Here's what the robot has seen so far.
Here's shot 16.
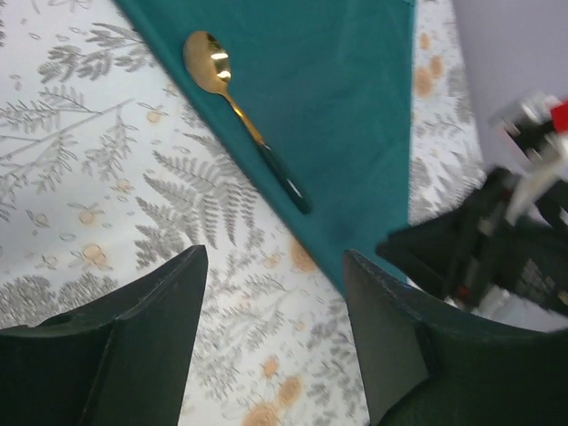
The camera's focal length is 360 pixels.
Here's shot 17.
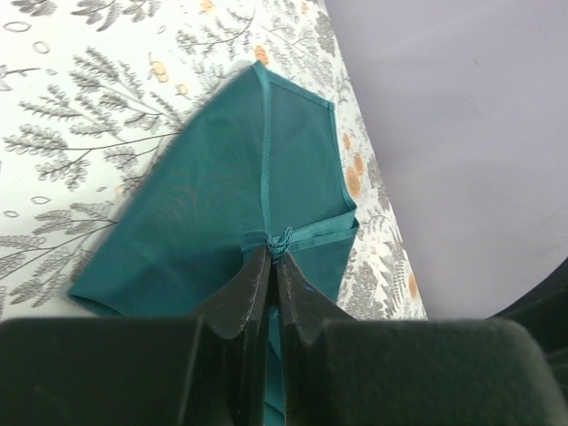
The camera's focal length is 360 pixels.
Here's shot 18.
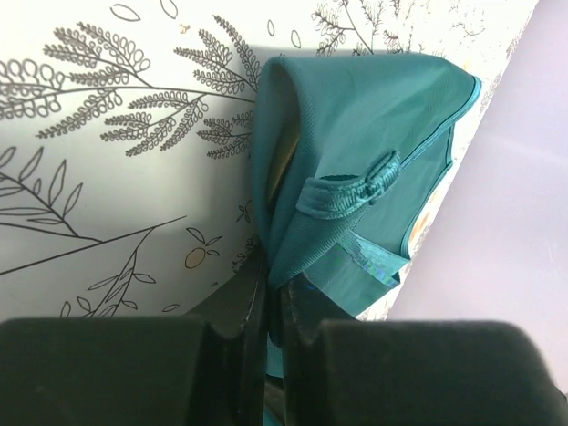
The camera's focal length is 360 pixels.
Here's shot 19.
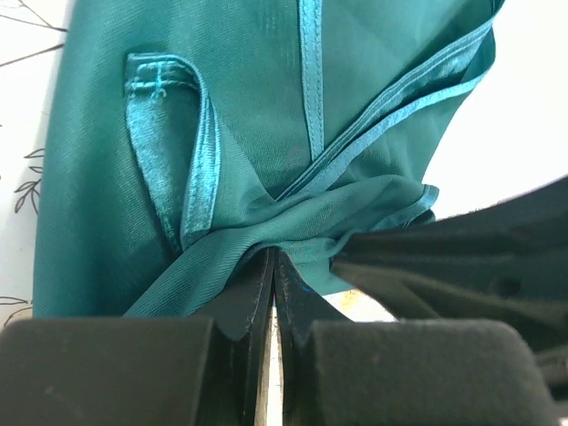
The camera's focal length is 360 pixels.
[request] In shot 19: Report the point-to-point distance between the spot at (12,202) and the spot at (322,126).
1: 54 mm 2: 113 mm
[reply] 2: 113 mm
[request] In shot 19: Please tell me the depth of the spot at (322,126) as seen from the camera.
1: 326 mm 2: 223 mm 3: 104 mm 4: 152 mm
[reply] 4: 152 mm
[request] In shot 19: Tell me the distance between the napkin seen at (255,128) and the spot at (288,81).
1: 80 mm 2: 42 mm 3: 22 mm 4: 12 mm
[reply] 3: 22 mm
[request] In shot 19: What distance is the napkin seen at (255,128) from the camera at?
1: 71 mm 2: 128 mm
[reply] 2: 128 mm
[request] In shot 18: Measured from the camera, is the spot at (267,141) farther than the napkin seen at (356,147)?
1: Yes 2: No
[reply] 2: No
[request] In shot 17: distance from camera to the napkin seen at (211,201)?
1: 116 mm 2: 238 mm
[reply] 2: 238 mm
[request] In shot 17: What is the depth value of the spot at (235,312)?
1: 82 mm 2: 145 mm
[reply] 1: 82 mm
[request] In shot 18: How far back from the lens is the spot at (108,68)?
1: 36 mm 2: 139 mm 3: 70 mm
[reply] 3: 70 mm
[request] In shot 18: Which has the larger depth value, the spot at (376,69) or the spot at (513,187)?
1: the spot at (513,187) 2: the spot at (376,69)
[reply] 1: the spot at (513,187)
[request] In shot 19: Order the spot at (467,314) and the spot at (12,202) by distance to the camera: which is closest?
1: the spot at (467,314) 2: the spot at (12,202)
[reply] 2: the spot at (12,202)
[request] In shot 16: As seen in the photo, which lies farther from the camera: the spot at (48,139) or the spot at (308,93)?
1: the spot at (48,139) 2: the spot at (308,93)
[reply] 2: the spot at (308,93)
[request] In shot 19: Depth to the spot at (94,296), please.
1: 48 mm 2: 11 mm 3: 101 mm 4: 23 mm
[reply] 3: 101 mm
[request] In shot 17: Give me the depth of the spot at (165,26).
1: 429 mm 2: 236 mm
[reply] 2: 236 mm
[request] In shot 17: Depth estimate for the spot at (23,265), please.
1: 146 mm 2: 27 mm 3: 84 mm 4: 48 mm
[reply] 1: 146 mm
